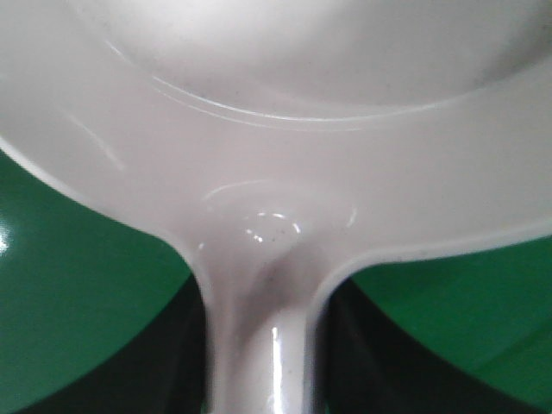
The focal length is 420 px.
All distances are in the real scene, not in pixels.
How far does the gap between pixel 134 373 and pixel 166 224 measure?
0.043 m

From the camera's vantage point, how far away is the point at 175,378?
0.228ft

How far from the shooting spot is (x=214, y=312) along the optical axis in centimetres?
10.4

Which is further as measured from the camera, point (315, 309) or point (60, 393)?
point (315, 309)

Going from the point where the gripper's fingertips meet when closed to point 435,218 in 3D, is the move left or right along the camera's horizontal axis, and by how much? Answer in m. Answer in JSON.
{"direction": "right", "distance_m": 0.042}

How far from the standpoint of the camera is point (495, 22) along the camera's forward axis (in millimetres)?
108

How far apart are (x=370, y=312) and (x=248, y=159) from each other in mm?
55

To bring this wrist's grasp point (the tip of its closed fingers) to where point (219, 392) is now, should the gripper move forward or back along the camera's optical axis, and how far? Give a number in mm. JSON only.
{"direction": "back", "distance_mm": 27}

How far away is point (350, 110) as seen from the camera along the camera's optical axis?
0.416ft

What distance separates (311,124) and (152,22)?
0.054 m

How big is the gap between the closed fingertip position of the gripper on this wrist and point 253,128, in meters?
0.049

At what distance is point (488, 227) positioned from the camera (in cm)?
11.2

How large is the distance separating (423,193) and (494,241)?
4.8 centimetres

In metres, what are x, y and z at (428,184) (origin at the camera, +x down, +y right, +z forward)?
(-0.001, 0.042, 0.110)

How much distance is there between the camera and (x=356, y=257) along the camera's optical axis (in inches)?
3.83

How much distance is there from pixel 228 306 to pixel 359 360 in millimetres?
31

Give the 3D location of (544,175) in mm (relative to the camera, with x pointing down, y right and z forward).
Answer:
(-3, 66, 101)

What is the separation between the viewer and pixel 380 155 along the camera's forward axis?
11.9 cm

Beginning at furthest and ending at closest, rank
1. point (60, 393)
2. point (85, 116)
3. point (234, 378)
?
point (85, 116)
point (234, 378)
point (60, 393)

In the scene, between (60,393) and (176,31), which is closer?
(60,393)

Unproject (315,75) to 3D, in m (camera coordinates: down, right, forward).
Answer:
(-0.033, 0.015, 0.122)

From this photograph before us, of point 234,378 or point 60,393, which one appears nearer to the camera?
point 60,393

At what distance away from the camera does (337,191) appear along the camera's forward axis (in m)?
0.117

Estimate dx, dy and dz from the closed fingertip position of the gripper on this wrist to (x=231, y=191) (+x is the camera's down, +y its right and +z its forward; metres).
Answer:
(-0.029, -0.010, 0.000)

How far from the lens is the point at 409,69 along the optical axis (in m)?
0.116

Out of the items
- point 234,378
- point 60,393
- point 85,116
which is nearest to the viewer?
point 60,393

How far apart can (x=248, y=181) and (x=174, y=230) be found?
2.8 centimetres
